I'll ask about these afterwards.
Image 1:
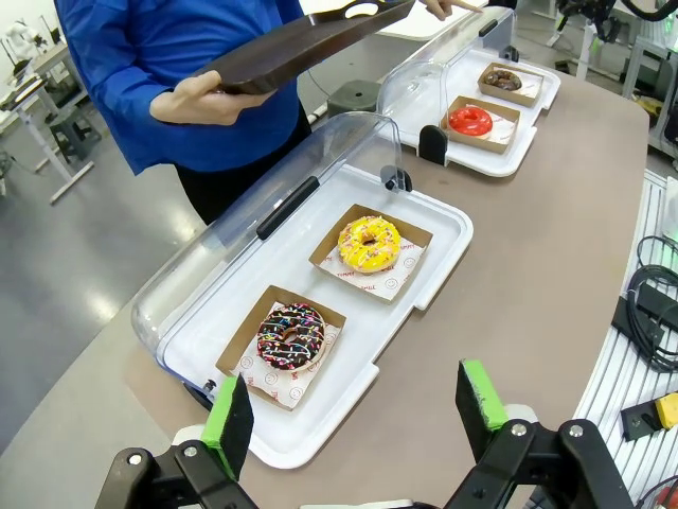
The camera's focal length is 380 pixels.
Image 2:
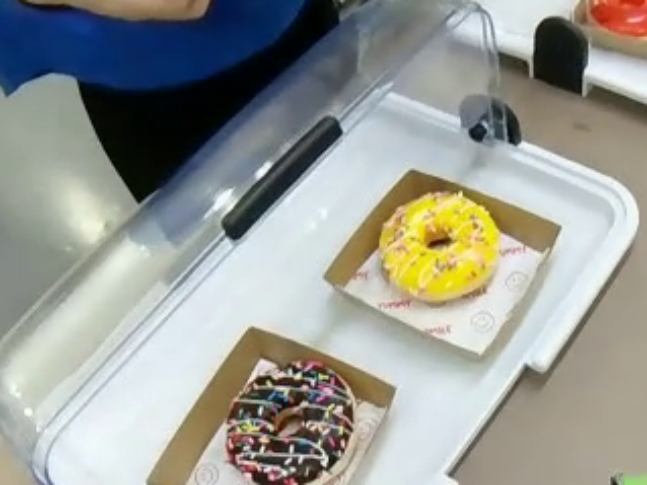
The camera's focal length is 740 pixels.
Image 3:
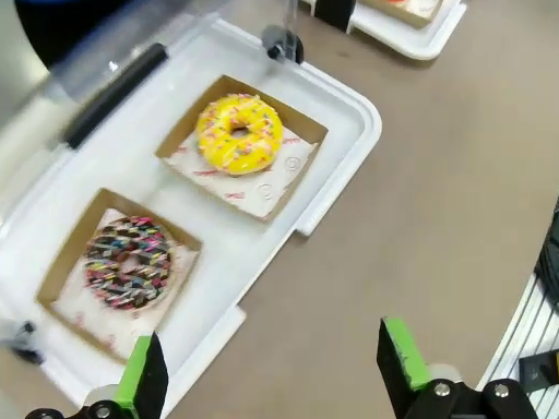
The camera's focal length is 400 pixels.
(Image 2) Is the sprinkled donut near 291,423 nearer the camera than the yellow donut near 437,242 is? Yes.
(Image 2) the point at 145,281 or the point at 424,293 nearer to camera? The point at 145,281.
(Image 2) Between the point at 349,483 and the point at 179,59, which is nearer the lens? The point at 349,483.
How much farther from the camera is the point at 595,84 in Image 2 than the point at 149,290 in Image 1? 267 millimetres.
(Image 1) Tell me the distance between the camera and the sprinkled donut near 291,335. Roughly 494 millimetres.
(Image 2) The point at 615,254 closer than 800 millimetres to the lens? Yes.
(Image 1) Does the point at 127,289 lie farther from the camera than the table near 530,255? Yes.
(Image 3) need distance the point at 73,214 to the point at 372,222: Roughly 331 millimetres.
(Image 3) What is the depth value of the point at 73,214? Roughly 398 millimetres.
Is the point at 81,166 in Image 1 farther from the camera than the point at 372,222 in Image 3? Yes.
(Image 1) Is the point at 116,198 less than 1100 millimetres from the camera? No.
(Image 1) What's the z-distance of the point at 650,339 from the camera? Roughly 535 millimetres.
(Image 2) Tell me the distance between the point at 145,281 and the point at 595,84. Roughly 484 millimetres.
